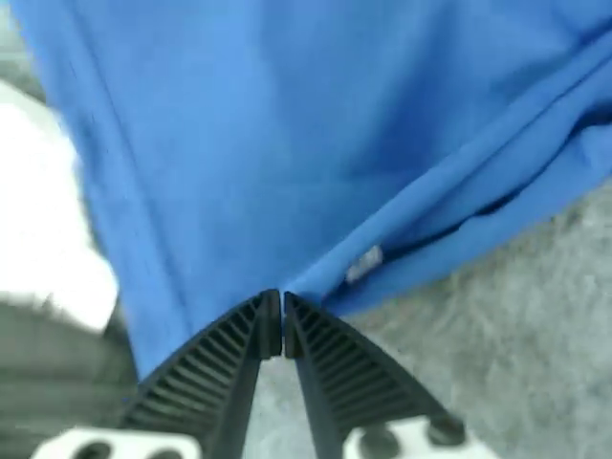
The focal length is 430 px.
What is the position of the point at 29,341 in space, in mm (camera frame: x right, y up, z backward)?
(-101, -41, -159)

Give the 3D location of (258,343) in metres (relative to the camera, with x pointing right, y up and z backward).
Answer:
(-0.012, -0.029, -0.110)

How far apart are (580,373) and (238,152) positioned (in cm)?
13.8

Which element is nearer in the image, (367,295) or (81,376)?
(367,295)

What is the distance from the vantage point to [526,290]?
14.6 centimetres

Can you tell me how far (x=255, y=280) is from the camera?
0.139 metres

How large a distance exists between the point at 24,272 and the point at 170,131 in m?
0.075

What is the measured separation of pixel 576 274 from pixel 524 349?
0.099 feet

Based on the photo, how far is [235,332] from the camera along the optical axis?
0.105 meters

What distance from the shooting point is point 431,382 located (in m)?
0.151

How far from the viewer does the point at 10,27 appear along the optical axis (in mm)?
148

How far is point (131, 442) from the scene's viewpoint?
0.235 ft

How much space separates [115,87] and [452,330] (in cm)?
14.2

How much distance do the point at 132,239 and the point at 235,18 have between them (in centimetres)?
8.2

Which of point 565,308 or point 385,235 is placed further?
point 565,308

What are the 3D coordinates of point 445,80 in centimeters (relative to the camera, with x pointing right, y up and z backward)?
(4.2, 4.5, -13.0)

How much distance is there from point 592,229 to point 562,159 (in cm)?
4.1

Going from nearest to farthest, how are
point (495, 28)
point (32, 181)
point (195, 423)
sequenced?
point (195, 423) < point (495, 28) < point (32, 181)

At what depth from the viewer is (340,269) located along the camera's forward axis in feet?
0.406

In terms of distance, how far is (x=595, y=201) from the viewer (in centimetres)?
14.2

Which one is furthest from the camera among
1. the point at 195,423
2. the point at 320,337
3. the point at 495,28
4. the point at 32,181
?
the point at 32,181

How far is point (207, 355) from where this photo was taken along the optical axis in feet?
0.316
